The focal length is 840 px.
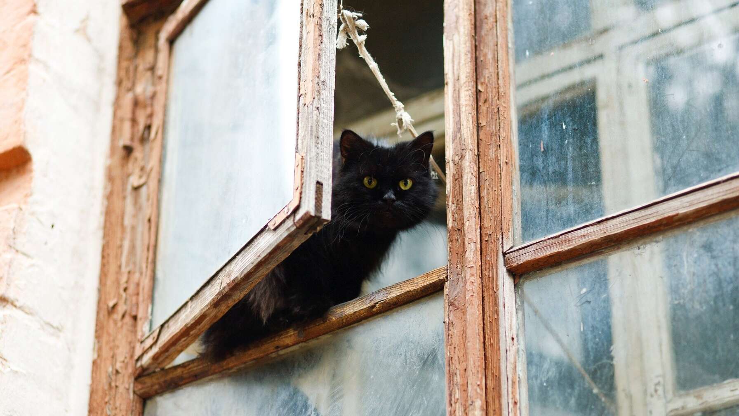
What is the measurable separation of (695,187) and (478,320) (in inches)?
25.8

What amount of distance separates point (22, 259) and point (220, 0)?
3.89ft

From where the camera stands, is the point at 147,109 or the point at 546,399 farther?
the point at 147,109

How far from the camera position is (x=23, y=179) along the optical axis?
307cm

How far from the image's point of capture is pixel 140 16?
3.78m

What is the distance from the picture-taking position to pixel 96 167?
3410 millimetres

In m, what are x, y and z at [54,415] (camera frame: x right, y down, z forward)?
(-1.09, 0.72, 2.90)

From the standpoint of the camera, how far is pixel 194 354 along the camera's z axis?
3094 mm

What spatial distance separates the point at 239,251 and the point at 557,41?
1162 millimetres

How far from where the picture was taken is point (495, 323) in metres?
2.29

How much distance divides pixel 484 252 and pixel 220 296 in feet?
2.56

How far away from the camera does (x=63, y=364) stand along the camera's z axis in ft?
9.89

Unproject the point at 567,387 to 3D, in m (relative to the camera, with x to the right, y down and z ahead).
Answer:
(0.50, 0.45, 2.11)

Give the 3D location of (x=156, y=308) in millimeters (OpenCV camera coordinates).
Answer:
(-787, 370, 3102)

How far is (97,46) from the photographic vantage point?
11.7 feet

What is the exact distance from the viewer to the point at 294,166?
7.25ft

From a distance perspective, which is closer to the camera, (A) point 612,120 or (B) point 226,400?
(A) point 612,120

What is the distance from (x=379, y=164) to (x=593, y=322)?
4.15 feet

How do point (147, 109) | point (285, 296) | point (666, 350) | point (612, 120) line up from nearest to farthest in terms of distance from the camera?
1. point (666, 350)
2. point (612, 120)
3. point (285, 296)
4. point (147, 109)

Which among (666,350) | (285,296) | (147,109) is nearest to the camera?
(666,350)

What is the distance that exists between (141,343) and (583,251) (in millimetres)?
1675

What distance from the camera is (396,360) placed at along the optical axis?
97.0 inches
